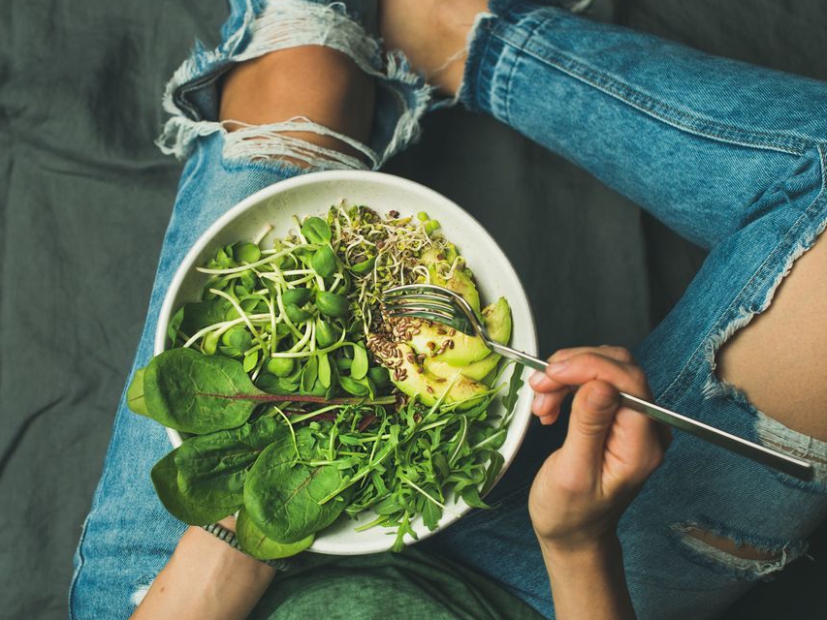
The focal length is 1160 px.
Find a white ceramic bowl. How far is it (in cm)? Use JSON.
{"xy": [377, 199], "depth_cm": 55.0}
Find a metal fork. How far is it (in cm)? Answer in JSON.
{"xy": [471, 325], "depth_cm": 51.7}
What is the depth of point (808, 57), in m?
0.788
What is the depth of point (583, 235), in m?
0.767
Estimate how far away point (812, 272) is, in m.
0.559
